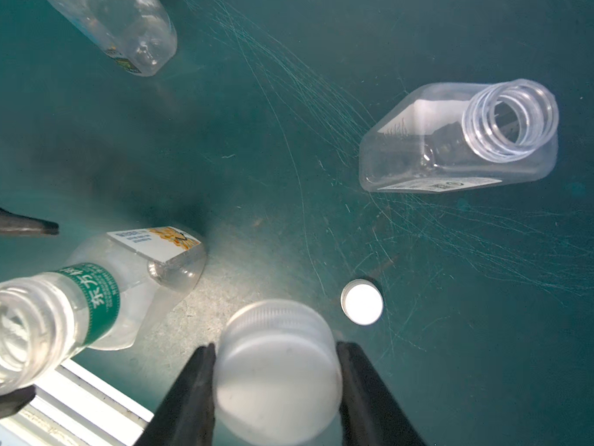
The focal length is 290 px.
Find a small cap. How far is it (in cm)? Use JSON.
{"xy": [360, 294], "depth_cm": 29.7}
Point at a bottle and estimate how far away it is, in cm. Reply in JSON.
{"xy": [464, 134], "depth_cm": 17.3}
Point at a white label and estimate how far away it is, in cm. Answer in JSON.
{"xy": [160, 243], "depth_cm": 22.6}
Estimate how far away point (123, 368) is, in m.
0.308
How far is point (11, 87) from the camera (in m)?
0.330
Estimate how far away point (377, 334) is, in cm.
30.3
